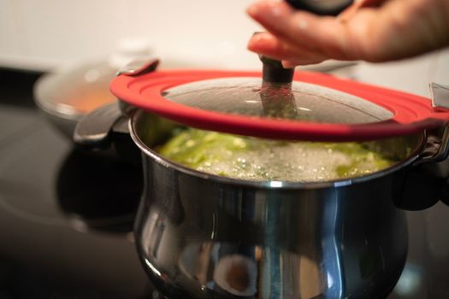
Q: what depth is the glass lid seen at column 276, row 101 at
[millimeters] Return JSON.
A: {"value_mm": 423}
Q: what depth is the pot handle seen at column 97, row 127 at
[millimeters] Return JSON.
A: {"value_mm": 473}
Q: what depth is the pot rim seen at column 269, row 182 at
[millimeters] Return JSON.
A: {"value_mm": 376}
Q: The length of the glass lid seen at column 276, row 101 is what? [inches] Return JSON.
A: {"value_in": 6.8}
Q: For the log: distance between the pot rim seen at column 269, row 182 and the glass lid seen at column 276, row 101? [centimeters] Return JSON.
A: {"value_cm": 7.5}
